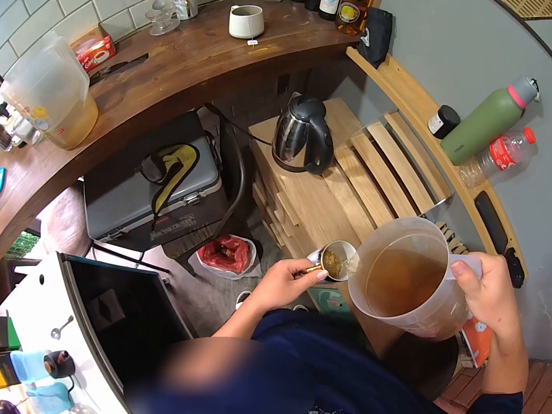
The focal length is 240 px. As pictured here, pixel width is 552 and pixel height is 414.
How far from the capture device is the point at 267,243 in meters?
1.47

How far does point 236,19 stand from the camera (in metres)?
0.45

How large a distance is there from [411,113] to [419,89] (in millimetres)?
119

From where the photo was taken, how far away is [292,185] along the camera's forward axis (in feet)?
2.39

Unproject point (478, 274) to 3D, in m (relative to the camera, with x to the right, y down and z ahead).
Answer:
(0.233, 0.076, 0.194)

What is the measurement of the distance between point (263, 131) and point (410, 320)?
0.70 m

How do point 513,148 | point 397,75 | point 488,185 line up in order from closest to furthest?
point 513,148
point 488,185
point 397,75

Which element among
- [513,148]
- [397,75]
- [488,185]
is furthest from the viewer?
[397,75]

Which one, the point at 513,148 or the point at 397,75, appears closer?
the point at 513,148

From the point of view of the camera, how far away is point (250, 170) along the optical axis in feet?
3.99

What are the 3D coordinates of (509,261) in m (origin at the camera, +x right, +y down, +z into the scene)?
(0.562, 0.124, 0.354)

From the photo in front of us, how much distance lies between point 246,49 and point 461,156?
55.6 centimetres

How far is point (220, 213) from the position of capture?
3.392 feet

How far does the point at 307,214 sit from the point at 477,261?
528 mm

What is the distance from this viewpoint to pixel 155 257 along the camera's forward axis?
1387 mm

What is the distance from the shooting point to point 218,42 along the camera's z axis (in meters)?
0.49

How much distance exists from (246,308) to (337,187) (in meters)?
0.49

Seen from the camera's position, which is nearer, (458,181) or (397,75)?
(458,181)

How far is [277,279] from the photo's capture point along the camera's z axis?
1.215 ft

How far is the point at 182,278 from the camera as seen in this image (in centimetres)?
137.5

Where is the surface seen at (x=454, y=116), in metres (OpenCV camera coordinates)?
(0.407, -0.216, 0.408)

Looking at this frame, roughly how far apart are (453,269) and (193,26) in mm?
811
